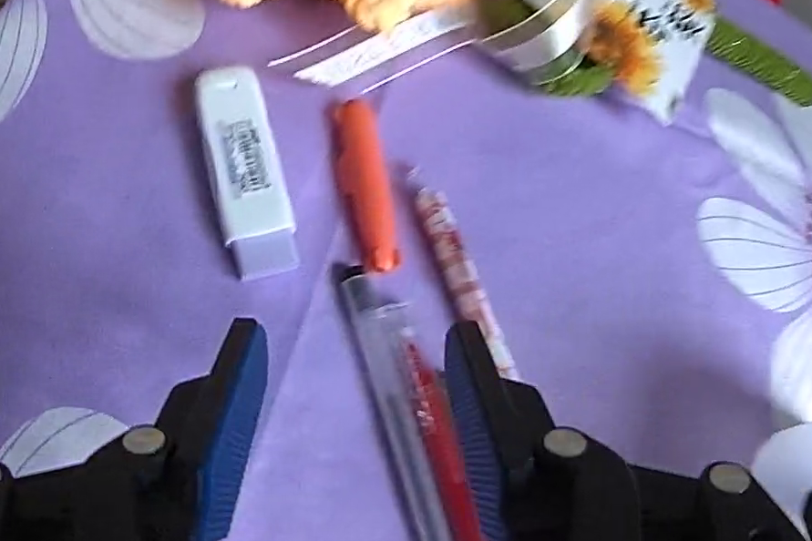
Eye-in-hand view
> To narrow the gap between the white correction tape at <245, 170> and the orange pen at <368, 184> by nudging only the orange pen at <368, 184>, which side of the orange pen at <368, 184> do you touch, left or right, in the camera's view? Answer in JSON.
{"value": "right"}
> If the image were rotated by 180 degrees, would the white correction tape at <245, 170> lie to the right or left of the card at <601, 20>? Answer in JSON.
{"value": "right"}
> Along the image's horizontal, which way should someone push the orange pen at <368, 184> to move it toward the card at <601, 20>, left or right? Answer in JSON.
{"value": "right"}
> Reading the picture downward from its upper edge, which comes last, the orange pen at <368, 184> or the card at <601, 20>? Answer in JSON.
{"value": "the orange pen"}
